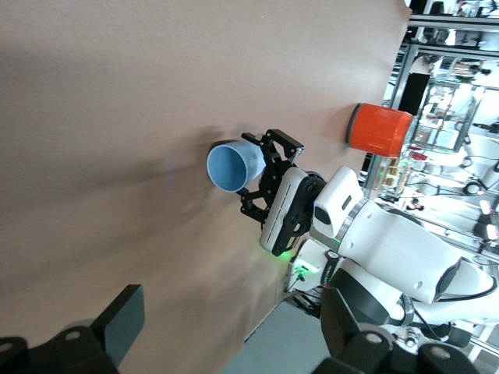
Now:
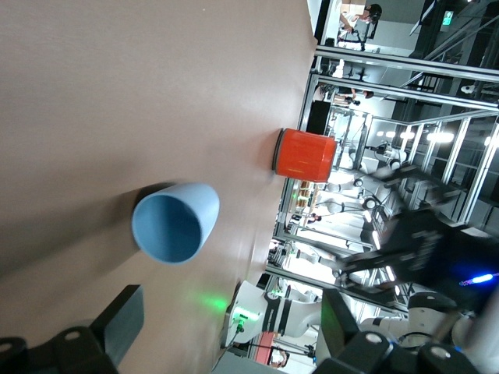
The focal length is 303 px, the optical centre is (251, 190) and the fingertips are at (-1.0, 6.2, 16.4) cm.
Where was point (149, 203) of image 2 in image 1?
[218, 152]
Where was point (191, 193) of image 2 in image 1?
[242, 147]
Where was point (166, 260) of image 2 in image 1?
[229, 189]
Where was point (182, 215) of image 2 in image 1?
[236, 161]
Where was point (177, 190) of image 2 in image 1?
[234, 144]
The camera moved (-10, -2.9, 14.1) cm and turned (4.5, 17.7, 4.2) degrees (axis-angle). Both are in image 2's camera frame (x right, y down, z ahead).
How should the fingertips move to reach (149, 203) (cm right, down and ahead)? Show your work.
Match in image 1: (218, 152)
Lens distortion: small
Corrected for the turn = (218, 152) rotated by (-4.5, -17.7, -4.2) degrees = (115, 180)
Parallax in x = 115 − 149 = -34 px
Pixels from centre = 115 − 251 = -136 px
Depth = (focal length × move right − pixels from centre × move ahead) ÷ parallax = (303 × (-10) − (-136) × 14.1) ÷ (-34) = (-3030 − (-1917.6)) ÷ (-34) = -1112.4 ÷ (-34) = 32.7 cm
Right of the camera = (x − centre x) × depth ÷ focal length = (149 − 251) × 32.7 ÷ 303 = -11.0 cm
Down from the camera = (y − centre y) × depth ÷ focal length = (203 − 190) × 32.7 ÷ 303 = 1.4 cm
From the fingertips = (right, down, depth) − fingertips = (-11.0, 1.4, 32.7) − (-1.0, 6.2, 16.4) = (-10.0, -4.8, 16.3) cm
Is that point where the fingertips would close? no
